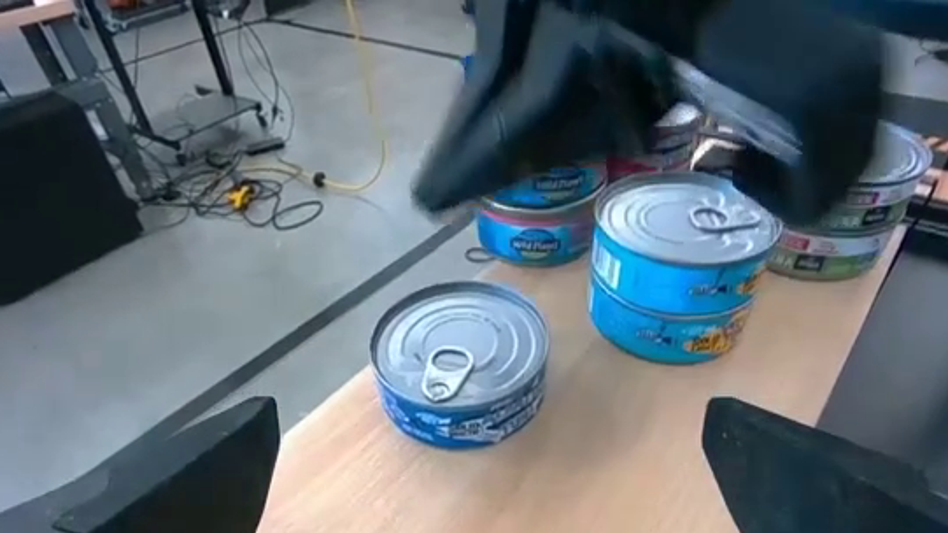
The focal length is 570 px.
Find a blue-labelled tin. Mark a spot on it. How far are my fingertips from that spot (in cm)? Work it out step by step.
Where the fingertips would meet: at (495, 420), depth ≈ 11.0 cm
Blue-labelled tin: at (686, 235), depth ≈ 26.4 cm
Forward = object depth − fingertip depth = 26.4 − 11.0 = 15.4 cm
Right of the fingertips ≈ 10.3 cm
Down from the fingertips ≈ -5.9 cm
Distance = √(forward² + right² + down²) = √(15.4² + 10.3² + (-5.9)²) = 19.4 cm
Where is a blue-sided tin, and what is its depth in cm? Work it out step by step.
Location: (459, 341)
Opposite edges: (374, 365), (545, 365)
Size in pixels = 545 − 374 = 171 px
Actual size ≈ 7.9 cm
Depth = focal length × actual size ÷ size in pixels = 570 × 7.9 ÷ 171 = 26.3 cm
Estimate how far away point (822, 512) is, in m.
0.078
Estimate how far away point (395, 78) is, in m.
3.367
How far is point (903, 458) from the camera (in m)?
0.395
